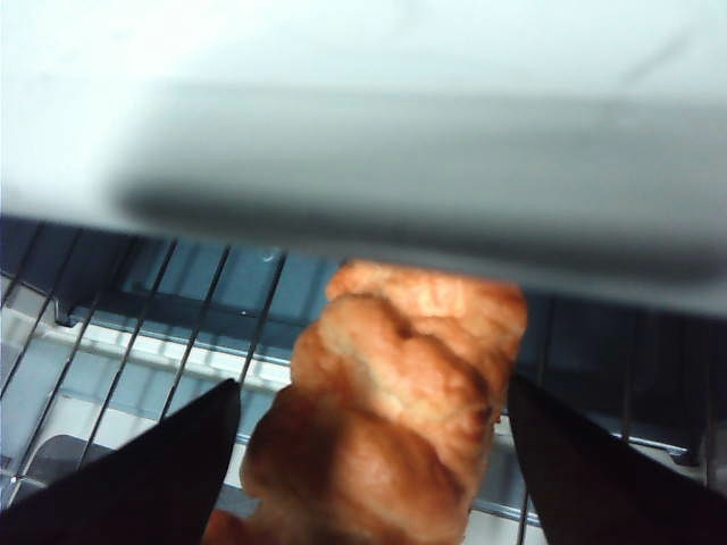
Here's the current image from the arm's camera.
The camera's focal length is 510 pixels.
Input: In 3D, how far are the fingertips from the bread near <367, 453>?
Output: The gap is 0.033 metres.
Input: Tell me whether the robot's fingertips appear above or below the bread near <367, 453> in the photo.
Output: The robot's fingertips appear above the bread near <367, 453> in the photo.
